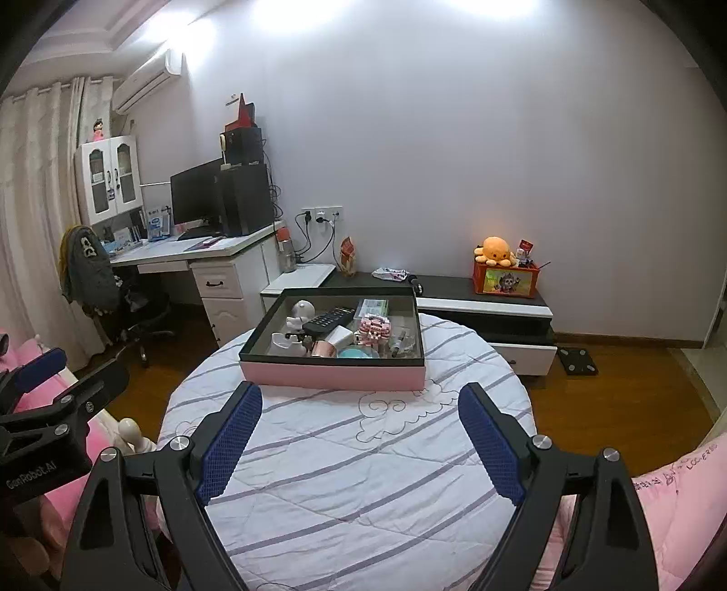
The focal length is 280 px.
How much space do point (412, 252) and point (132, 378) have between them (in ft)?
6.65

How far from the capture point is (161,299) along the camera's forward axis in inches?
67.96

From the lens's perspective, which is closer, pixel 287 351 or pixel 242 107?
pixel 287 351

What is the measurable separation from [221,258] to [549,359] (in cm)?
167.1

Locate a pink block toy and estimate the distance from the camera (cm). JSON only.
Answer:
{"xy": [374, 328], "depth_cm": 46.0}

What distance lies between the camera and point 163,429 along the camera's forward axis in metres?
0.33

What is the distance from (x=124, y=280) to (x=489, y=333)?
7.273 feet

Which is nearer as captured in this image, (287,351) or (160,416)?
(287,351)

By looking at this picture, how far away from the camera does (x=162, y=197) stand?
173.4 cm

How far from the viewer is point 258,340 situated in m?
0.47

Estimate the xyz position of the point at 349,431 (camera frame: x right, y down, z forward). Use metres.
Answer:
(-0.011, 0.155, 0.340)

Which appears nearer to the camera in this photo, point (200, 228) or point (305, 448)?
point (305, 448)

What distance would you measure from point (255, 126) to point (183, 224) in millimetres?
979

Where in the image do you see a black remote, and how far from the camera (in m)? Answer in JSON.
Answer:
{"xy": [328, 318], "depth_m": 0.517}

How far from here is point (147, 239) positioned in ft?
6.09

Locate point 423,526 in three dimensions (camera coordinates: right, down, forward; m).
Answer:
(0.065, 0.215, 0.214)

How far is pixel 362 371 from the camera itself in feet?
1.27

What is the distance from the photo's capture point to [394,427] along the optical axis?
33.9 cm

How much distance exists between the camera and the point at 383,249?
5.100 feet

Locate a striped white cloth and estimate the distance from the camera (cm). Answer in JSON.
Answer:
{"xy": [346, 478], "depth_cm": 27.7}
